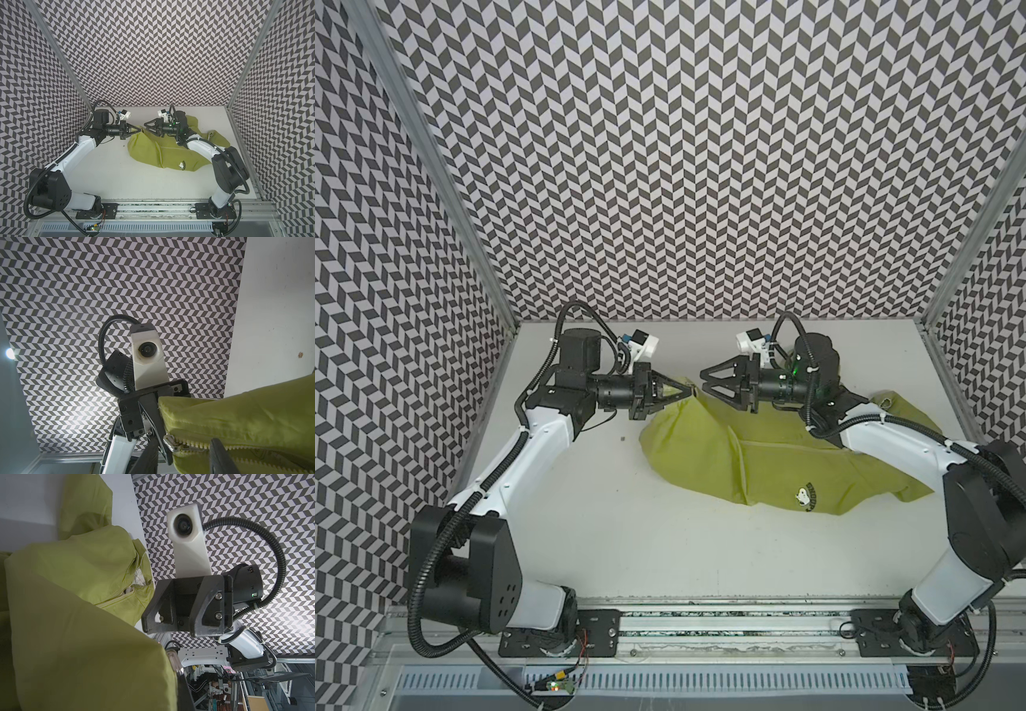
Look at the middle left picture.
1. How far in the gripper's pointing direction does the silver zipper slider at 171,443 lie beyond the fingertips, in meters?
About 0.020m.
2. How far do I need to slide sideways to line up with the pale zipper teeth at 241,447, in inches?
2.2in right, approximately.
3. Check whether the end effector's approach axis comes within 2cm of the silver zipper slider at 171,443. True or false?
False.
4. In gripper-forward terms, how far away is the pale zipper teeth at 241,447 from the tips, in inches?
0.5in from the fingertips.
